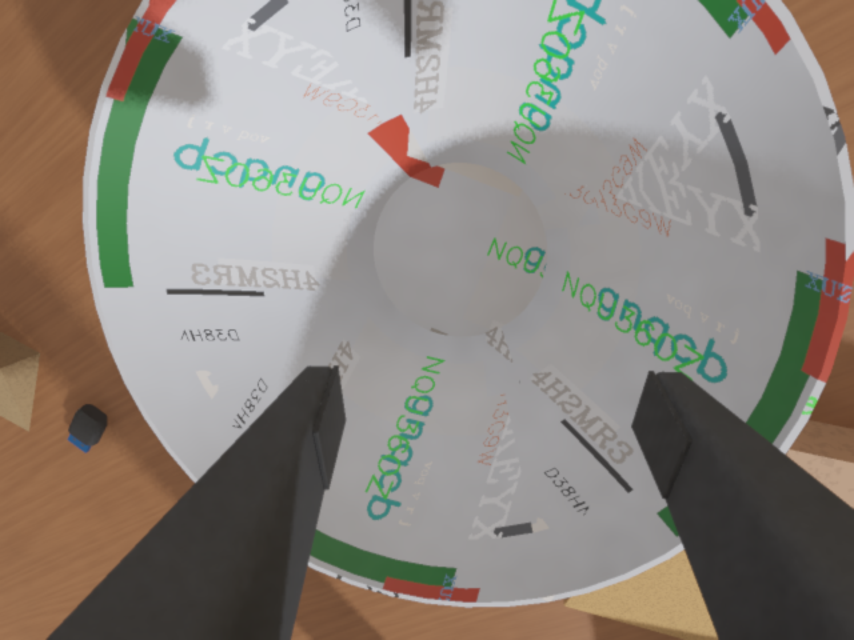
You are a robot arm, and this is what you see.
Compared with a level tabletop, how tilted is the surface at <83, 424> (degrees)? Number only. 3
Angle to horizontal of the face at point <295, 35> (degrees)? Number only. 56
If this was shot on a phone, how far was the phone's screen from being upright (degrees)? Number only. 68
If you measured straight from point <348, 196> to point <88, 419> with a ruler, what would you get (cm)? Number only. 21.7
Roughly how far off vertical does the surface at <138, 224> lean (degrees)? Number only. 29
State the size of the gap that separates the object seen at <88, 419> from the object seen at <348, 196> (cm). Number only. 15.8
